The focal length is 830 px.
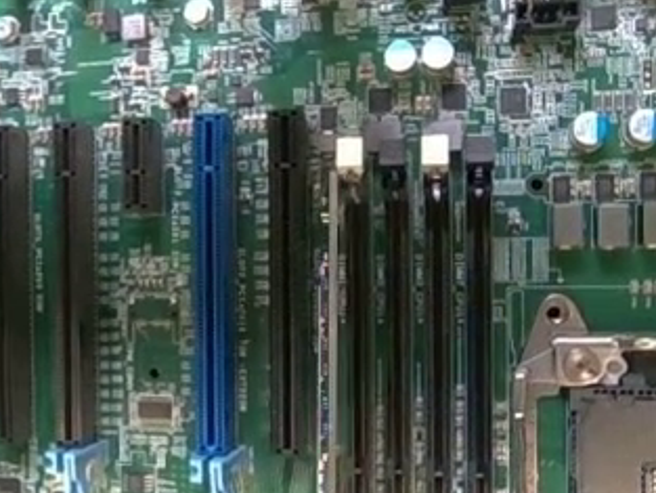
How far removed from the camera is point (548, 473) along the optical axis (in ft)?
0.689

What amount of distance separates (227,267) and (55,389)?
0.062m

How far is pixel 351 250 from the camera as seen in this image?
21.7 centimetres

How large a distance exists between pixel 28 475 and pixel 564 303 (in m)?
0.157

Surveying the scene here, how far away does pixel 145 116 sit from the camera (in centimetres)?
23.0

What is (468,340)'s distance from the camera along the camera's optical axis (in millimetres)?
213

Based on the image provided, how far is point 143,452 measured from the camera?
0.745 feet

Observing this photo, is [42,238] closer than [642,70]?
No

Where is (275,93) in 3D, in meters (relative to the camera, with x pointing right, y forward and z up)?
(-0.015, 0.225, 0.041)

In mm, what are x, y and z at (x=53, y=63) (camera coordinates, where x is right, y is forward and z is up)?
(-80, 235, 53)

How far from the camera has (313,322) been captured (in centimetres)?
22.0

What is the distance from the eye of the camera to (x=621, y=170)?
0.692 feet

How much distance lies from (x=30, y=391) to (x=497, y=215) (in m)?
0.139

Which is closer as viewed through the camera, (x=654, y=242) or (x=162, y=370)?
(x=654, y=242)

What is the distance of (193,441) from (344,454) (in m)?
0.043

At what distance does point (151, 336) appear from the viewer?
0.749 feet

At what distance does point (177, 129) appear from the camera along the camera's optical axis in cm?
22.9

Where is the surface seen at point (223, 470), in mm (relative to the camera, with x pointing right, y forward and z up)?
(-28, 212, -59)

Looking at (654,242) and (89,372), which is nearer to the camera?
(654,242)

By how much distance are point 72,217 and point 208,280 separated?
4.4 cm

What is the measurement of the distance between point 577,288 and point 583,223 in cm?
1.6
